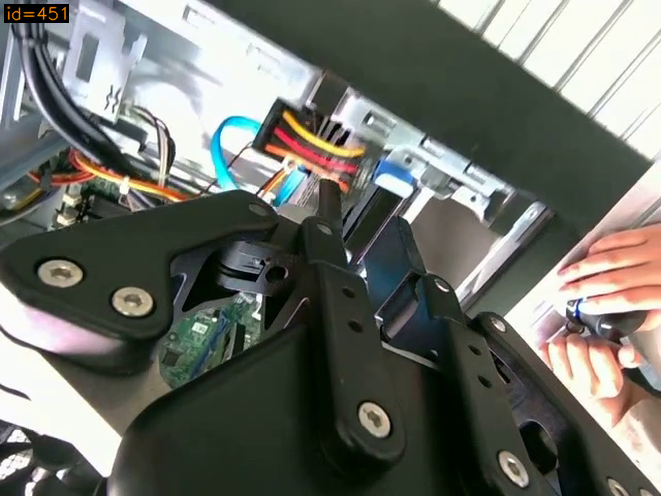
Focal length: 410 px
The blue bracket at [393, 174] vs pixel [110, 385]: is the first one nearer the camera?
no
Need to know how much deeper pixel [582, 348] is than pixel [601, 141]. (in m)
0.250 m
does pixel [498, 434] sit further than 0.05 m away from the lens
yes
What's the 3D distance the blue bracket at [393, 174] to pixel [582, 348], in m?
0.351 m
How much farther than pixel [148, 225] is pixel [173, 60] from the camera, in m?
0.204 m
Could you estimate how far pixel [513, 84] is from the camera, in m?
0.142 m
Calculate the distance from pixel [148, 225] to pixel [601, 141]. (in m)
0.161 m
